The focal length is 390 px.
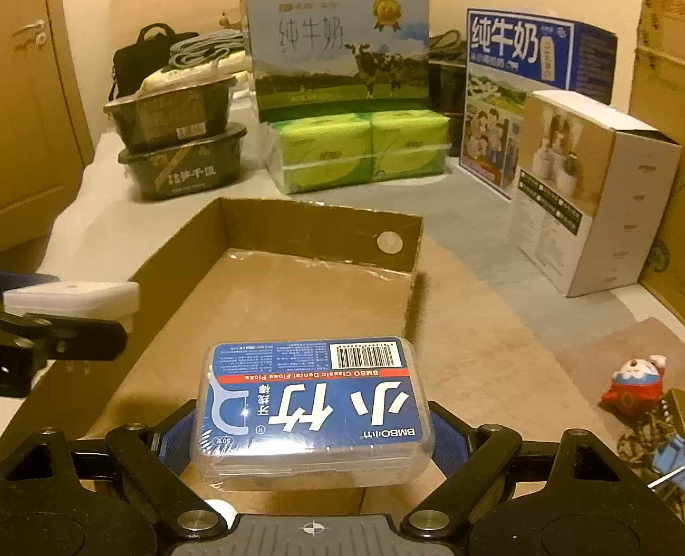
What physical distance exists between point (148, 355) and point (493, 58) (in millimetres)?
576

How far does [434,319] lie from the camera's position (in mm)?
343

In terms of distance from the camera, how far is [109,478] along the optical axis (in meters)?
0.07

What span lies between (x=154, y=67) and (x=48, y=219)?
919 millimetres

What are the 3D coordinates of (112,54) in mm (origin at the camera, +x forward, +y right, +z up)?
(1219, -909, 946)

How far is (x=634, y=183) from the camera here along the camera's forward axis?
29.6 cm

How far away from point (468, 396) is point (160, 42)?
5.133ft

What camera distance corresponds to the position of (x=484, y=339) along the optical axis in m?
0.32

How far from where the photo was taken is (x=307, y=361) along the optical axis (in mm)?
132

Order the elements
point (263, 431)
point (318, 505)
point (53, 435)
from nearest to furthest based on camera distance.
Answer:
point (53, 435) < point (263, 431) < point (318, 505)

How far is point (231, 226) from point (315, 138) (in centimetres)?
18.6

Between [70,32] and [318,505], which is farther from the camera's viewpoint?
[70,32]

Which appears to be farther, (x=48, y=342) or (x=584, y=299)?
(x=584, y=299)

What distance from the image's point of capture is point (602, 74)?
364mm

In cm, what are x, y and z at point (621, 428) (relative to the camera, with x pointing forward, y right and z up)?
(23.8, 22.5, -11.1)

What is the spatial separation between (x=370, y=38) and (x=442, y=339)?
44.8cm

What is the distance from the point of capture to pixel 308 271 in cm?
39.6

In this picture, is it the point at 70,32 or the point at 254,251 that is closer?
the point at 254,251

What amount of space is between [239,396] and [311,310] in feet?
0.76

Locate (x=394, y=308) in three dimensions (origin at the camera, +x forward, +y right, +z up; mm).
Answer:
(350, 46, -27)

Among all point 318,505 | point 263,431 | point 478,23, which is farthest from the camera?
point 478,23

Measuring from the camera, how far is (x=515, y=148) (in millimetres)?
501

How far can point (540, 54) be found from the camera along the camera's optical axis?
0.40m
